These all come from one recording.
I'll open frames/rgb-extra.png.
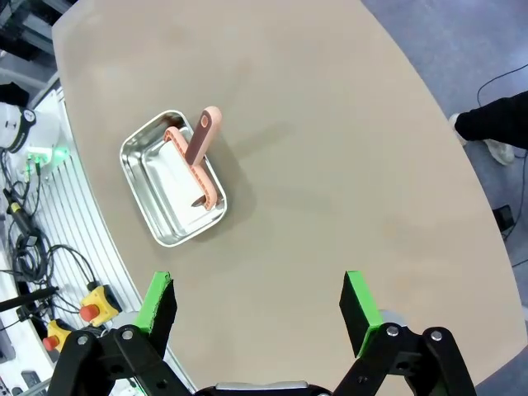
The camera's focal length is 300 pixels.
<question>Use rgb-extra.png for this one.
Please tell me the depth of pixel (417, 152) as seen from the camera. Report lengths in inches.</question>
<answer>It's 16.2 in away.</answer>
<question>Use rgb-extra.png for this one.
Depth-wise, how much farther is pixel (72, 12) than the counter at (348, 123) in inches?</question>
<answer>4.3 in farther.</answer>
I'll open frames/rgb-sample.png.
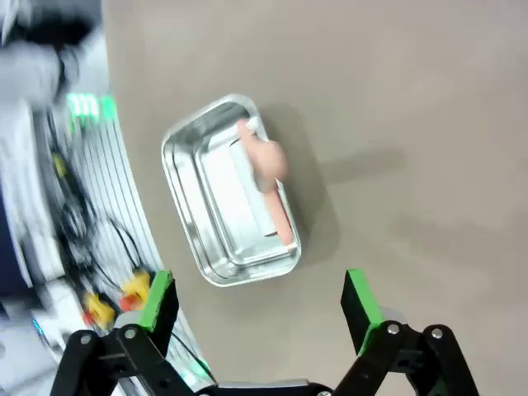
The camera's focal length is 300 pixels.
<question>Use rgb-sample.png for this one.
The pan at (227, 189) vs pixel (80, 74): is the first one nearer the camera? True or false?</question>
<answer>true</answer>
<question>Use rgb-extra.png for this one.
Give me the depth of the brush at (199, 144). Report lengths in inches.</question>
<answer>Roughly 14.2 in from the viewpoint.</answer>
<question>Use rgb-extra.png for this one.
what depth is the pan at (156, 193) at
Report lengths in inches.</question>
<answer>Depth: 18.6 in.</answer>
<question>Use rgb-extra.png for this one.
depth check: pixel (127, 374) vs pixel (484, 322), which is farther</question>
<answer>Pixel (484, 322), by depth.</answer>
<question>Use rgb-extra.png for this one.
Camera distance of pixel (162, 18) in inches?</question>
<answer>It's about 19.3 in away.</answer>
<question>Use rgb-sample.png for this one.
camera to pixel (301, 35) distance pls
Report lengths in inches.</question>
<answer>Roughly 12.1 in.</answer>
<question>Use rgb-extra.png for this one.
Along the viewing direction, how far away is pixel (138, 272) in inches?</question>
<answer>Somewhere near 19.2 in.</answer>
